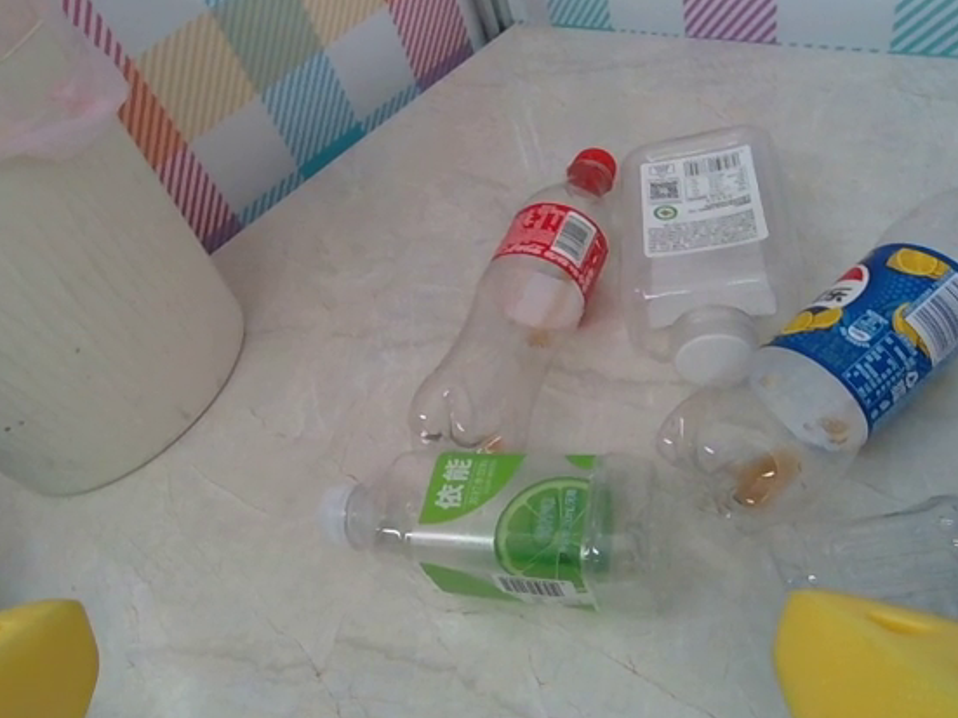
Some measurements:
Horizontal position check: is the red bottle at x=525, y=294 right or left of the blue bottle at x=864, y=327 in the image?
=> left
which way from the green bottle at x=508, y=531 are the jaws in the image, right or left?
=> left
In this photo, which way must the blue bottle at x=864, y=327 travel vertically to reach the green bottle at x=508, y=531: up or down?
=> down
Toward the red bottle at x=525, y=294 in the image: is the green bottle at x=508, y=531 moved up or down?
=> up
